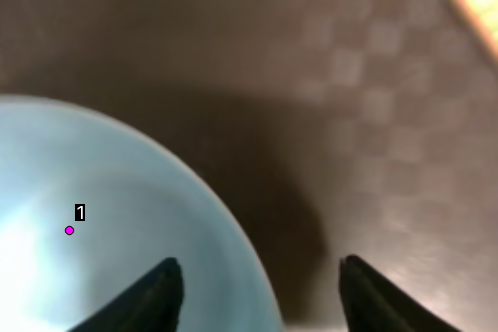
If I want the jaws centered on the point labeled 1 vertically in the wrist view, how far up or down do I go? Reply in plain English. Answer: 6 mm up.
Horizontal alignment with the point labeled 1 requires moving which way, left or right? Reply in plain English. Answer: My answer: left.
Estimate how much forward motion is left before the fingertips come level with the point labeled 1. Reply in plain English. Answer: That'd be 14 mm.
